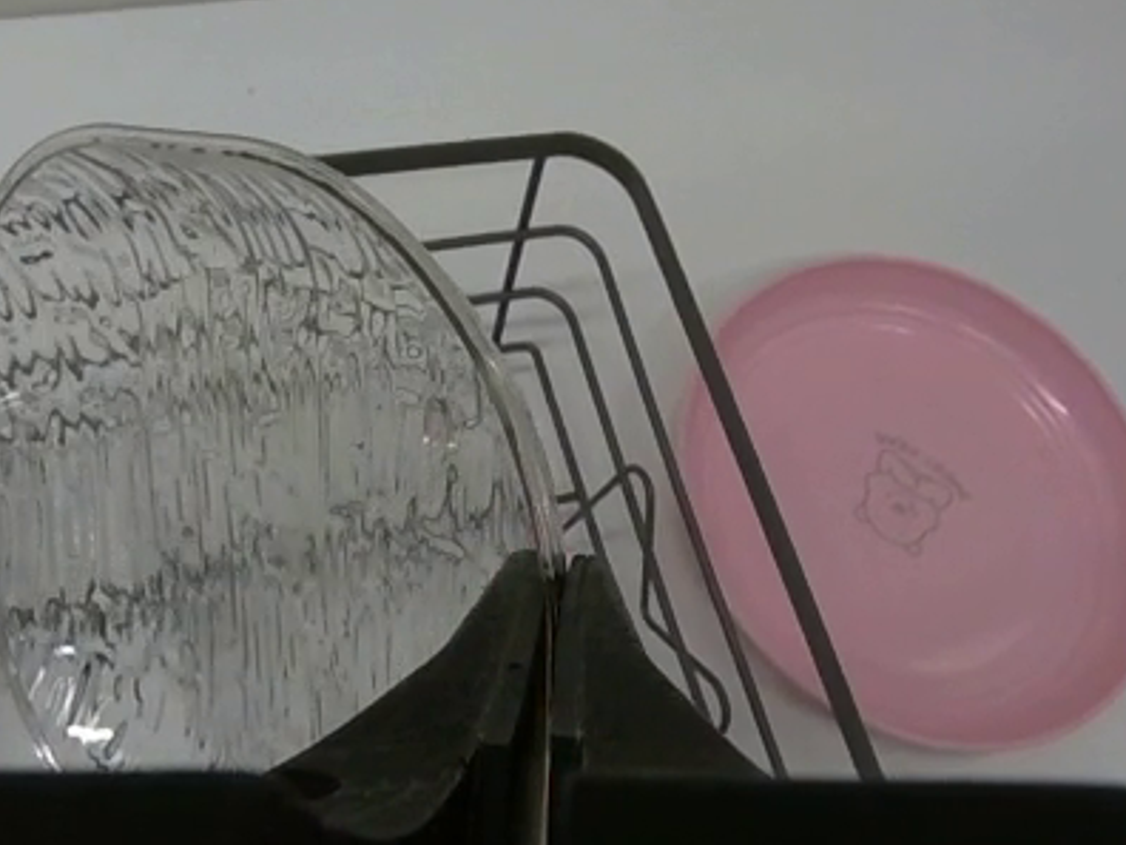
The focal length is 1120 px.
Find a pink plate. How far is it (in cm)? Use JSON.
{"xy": [959, 476], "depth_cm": 44.6}
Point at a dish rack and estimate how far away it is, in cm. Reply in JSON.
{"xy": [561, 320], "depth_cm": 43.7}
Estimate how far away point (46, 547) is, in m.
0.20
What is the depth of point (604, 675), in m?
0.10
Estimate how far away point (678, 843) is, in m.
0.03
